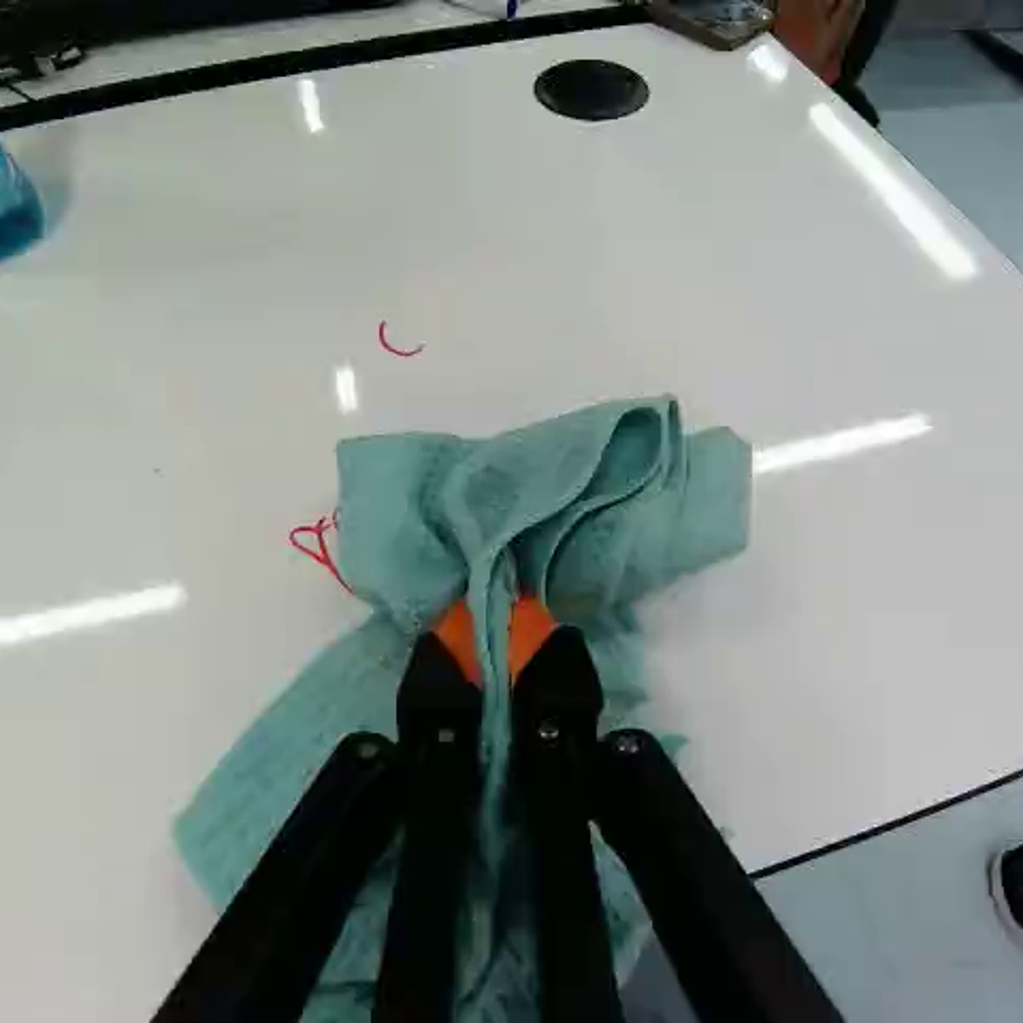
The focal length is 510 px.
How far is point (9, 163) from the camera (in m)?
0.31
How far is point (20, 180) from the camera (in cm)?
31.3
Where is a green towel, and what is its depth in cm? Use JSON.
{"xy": [585, 510], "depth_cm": 16.2}
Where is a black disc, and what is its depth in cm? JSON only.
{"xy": [589, 90], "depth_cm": 39.7}
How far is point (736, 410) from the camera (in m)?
0.27
